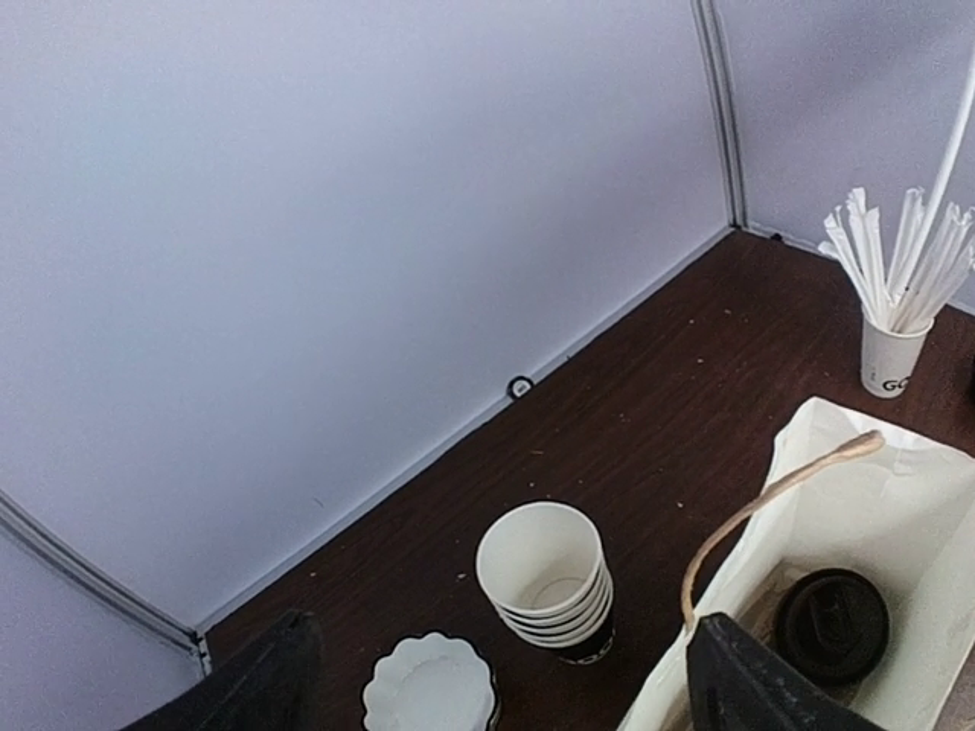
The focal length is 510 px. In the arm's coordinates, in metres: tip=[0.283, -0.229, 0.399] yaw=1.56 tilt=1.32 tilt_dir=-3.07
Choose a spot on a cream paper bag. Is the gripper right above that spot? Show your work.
Cream paper bag: at (888, 517)
Going straight down, the gripper lands: below the picture
Gap right in the picture ≈ 0.184 m
Gap up in the picture ≈ 0.099 m
Picture right, in the arm's axes = (cos(yaw), sin(yaw)) = (cos(1.56), sin(1.56)) = (0.011, 1.000)
Picture up, in the arm's axes = (-sin(yaw), cos(yaw)) = (-1.000, 0.011)
Move = gap right × picture right + gap up × picture up = 0.184 × (0.011, 1.000) + 0.099 × (-1.000, 0.011) = (-0.097, 0.185) m
Target = tip + move = (0.283, -0.229) + (-0.097, 0.185) = (0.186, -0.044) m
Distance to move = √((-0.097)² + 0.185²) = 0.209 m
Lined up (within 0.02 m)? 0.209 ≥ 0.02, so no
